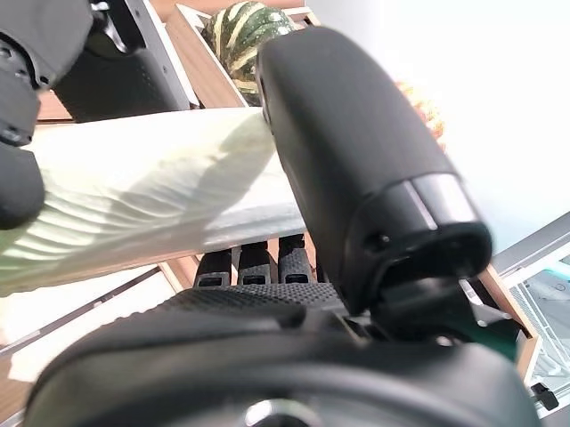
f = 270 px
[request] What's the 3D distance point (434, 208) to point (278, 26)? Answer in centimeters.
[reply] 42.3 cm
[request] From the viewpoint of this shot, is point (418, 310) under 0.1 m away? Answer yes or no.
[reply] yes
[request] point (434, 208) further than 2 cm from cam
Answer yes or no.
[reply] yes
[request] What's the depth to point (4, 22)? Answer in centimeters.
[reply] 9.7 cm
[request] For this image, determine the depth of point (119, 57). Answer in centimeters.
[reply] 16.9 cm
